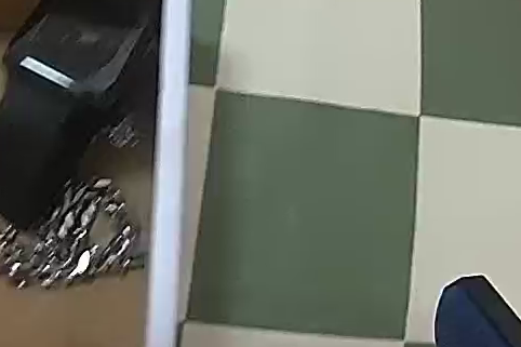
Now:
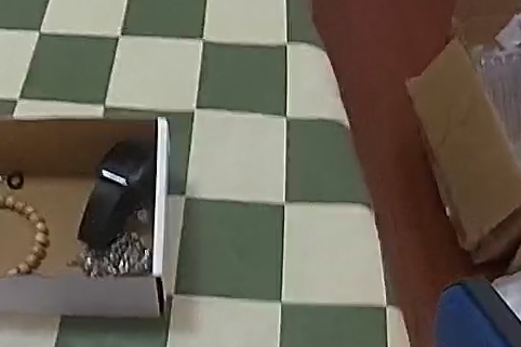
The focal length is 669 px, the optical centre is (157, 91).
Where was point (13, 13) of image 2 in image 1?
out of view
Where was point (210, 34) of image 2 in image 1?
out of view
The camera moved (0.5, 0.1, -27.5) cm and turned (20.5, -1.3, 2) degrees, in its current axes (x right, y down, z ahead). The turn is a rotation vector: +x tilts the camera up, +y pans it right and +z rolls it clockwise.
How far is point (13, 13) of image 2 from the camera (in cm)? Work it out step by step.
Same point in image 1: out of view, so can't triangulate
Depth ≈ 61.8 cm
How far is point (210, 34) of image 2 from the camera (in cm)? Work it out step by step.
Same point in image 1: out of view, so can't triangulate
Depth ≈ 59.0 cm
